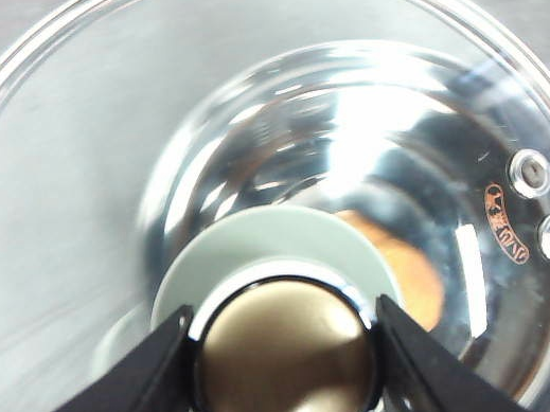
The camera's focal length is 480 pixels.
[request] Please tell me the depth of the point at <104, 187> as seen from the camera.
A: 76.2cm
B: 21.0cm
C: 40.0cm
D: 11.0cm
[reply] C
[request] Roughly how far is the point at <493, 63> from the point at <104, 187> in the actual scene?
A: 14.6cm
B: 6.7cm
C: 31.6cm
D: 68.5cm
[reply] C
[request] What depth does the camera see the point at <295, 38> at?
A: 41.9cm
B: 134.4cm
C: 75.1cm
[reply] A
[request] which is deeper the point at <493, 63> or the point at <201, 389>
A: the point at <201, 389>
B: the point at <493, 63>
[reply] B
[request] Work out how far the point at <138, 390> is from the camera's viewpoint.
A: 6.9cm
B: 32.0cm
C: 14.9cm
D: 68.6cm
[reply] A
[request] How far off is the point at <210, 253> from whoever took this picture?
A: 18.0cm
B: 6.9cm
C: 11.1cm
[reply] C
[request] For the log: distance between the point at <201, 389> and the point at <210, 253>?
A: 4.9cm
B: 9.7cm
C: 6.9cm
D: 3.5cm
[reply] D
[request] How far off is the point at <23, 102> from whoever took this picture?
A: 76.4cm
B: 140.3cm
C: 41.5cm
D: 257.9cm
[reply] C
